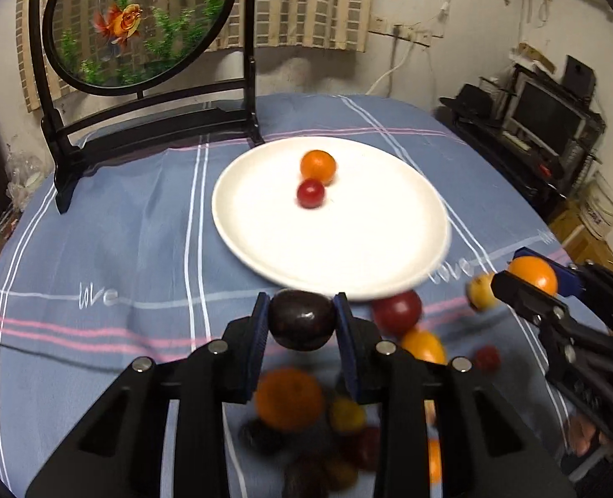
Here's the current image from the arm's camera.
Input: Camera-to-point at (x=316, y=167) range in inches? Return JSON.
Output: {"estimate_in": 11.2}
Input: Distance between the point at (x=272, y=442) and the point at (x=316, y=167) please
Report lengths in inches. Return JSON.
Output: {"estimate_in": 10.6}
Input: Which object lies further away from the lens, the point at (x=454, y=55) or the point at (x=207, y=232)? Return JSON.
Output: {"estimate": "point at (x=454, y=55)"}
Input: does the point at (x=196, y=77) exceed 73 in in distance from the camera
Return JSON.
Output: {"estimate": false}
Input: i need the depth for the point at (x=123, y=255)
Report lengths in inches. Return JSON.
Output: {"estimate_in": 8.7}
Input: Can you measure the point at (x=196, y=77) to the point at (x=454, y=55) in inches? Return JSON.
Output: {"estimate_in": 48.3}
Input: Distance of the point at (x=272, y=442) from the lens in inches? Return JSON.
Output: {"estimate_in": 5.0}
